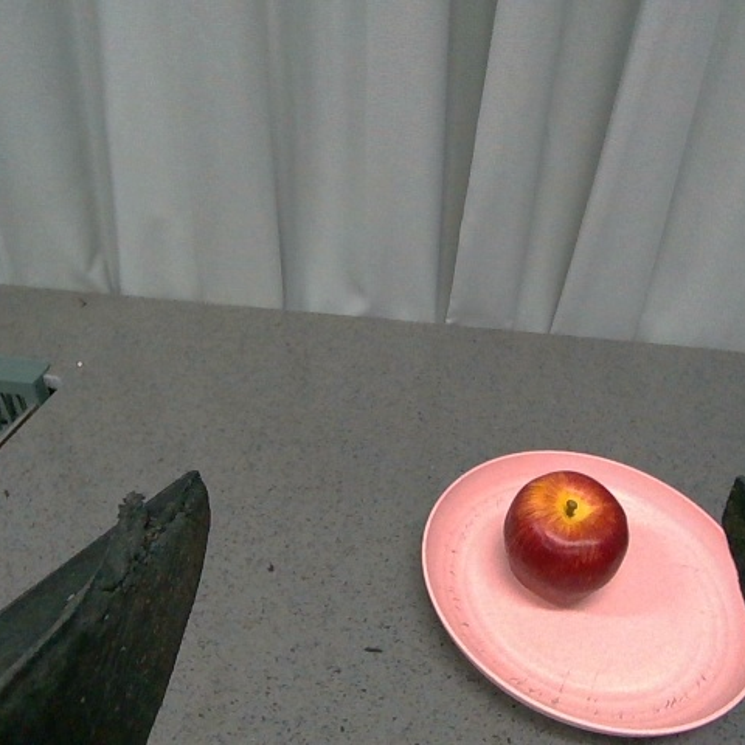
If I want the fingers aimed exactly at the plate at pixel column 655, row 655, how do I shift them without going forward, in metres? 0.149 m to the right; 0.278 m down
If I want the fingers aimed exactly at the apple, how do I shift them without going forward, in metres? 0.092 m to the right; 0.205 m down
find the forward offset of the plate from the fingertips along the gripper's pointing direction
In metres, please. Approximately 0.171 m
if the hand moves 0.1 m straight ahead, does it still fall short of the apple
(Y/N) Y
